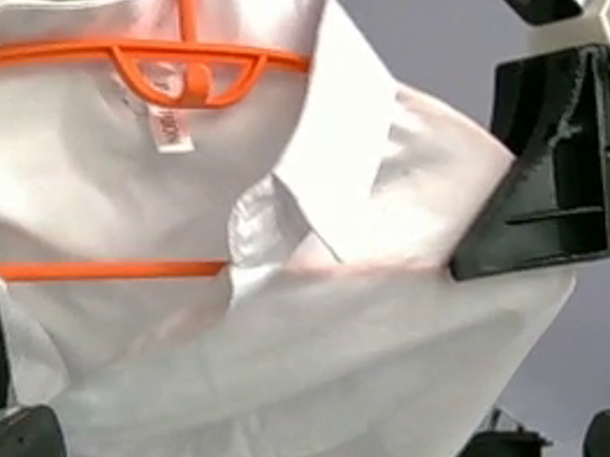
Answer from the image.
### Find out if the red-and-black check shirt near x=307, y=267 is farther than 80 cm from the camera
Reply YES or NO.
I can't see the red-and-black check shirt here.

